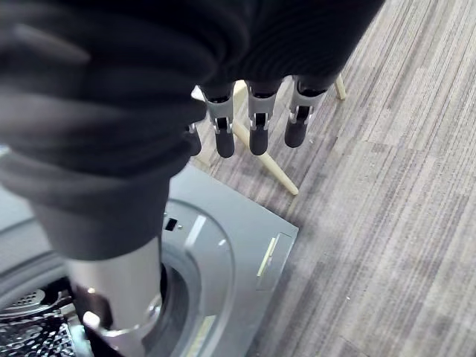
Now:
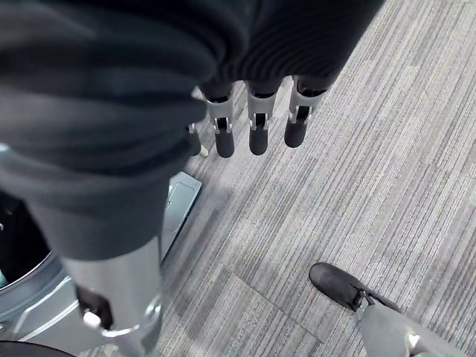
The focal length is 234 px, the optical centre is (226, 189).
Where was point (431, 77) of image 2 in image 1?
out of view
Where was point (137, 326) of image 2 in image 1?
on the gripper
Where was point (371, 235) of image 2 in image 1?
out of view
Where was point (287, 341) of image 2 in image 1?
out of view
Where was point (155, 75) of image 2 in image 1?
on the gripper
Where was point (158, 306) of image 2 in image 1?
on the gripper
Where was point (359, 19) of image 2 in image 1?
on the gripper
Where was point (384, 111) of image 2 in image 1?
out of view
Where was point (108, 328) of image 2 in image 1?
on the gripper
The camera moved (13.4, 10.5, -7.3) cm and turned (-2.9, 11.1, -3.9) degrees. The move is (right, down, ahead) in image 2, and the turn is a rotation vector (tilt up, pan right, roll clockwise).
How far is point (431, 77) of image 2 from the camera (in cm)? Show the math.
Match in image 1: out of view, so can't triangulate
Depth ≈ 61.7 cm
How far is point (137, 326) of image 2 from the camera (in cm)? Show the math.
Match in image 1: it moves with the camera, so can't triangulate
Depth ≈ 8.1 cm
